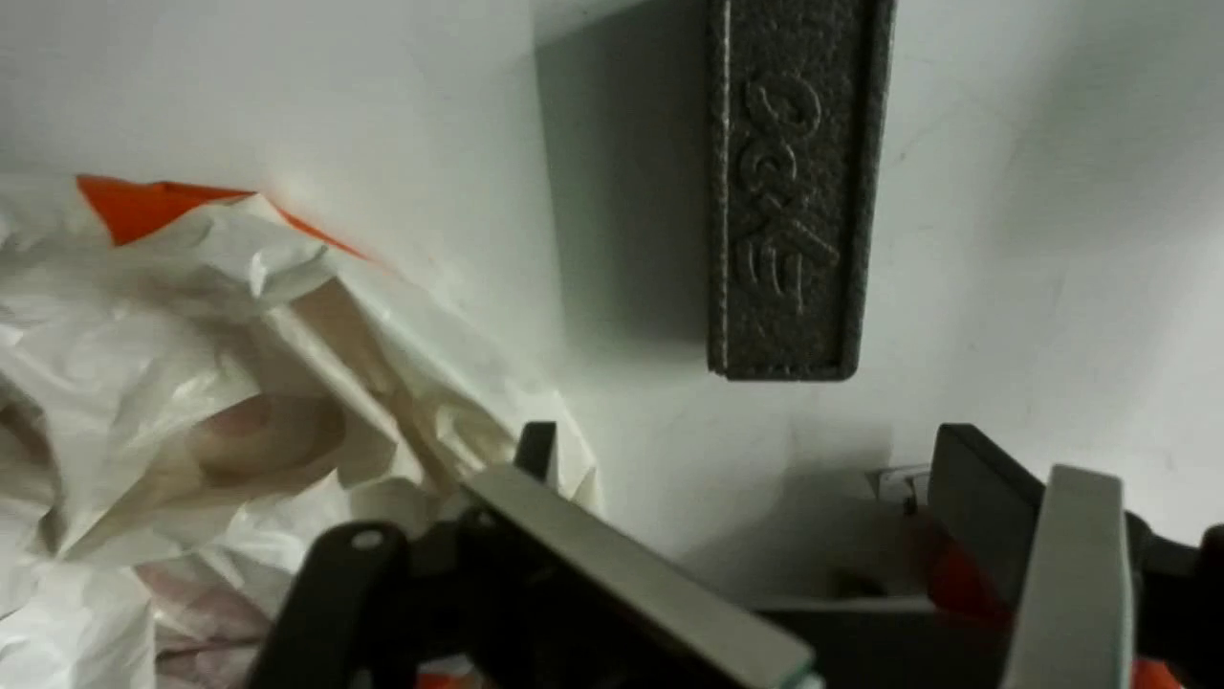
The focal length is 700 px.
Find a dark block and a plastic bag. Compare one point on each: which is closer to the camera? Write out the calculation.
Dark block: at (797, 49), depth ≈ 18.9 cm
Plastic bag: at (252, 398), depth ≈ 27.3 cm
Depths: 18.9 < 27.3
Closer to the camera: dark block
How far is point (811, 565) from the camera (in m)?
0.315
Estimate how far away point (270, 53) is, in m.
0.234
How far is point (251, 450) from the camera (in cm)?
28.0
